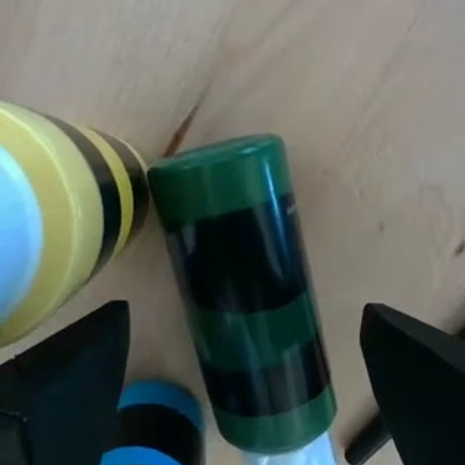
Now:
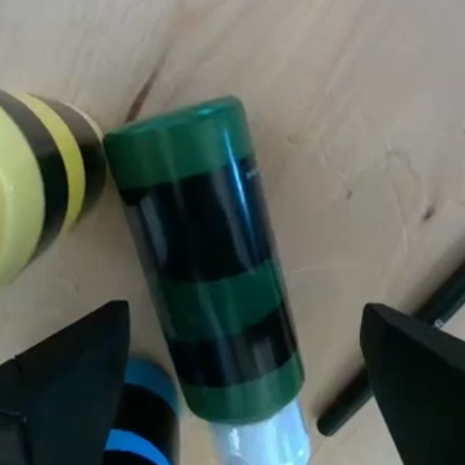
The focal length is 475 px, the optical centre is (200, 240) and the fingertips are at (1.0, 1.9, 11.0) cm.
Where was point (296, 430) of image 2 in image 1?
[326, 462]
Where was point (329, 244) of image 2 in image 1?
[362, 275]
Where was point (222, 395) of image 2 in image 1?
[254, 424]
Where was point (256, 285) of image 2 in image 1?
[291, 319]
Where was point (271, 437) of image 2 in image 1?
out of view
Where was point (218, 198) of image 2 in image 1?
[258, 233]
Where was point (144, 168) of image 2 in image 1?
[187, 202]
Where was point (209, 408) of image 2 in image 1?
[240, 436]
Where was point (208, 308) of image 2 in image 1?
[244, 340]
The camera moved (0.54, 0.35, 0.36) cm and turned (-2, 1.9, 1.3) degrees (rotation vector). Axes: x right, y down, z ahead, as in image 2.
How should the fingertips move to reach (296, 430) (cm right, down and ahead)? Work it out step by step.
Same point in image 1: (326, 462)
Lens distortion: small
With the camera's turn undone = (326, 462) rotated by (2, -1.9, -1.3) degrees = (312, 438)
Shift in x = 312 − 296 = 16 px
Pixels from centre = 312 − 200 = 112 px
Depth = (focal length × move right − pixels from centre × move ahead) / shift = (475 × 0.54 − 112 × 0.36) / 16 = (256.5 − 40.32) / 16 = 216.18 / 16 = 13.5 cm
Right of the camera = (x − centre x) × depth / focal length = (296 − 200) × 13.5 / 475 = 2.7 cm
Down from the camera = (y − centre y) × depth / focal length = (430 − 240) × 13.5 / 475 = 5.4 cm
From the fingertips = (right, down, depth) − fingertips = (2.7, 5.4, 13.5) − (1.0, 1.9, 11.0) = (1.7, 3.5, 2.5) cm
Would closing now pinch that exact spot? no
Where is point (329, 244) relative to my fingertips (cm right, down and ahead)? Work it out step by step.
Same point in image 1: (362, 275)
Lens distortion: small
With the camera's turn undone = (362, 275) rotated by (2, -1.9, -1.3) degrees = (345, 255)
Shift in x = 345 − 329 = 16 px
Pixels from centre = 345 − 200 = 145 px
Depth = (focal length × move right − pixels from centre × move ahead) / shift = (475 × 0.54 − 145 × 0.36) / 16 = (256.5 − 52.2) / 16 = 204.3 / 16 = 12.8 cm
Right of the camera = (x − centre x) × depth / focal length = (329 − 200) × 12.8 / 475 = 3.5 cm
Down from the camera = (y − centre y) × depth / focal length = (244 − 240) × 12.8 / 475 = 0.1 cm
From the fingertips = (right, down, depth) − fingertips = (3.5, 0.1, 12.8) − (1.0, 1.9, 11.0) = (2.5, -1.8, 1.8) cm
Would closing now pinch that exact spot? no
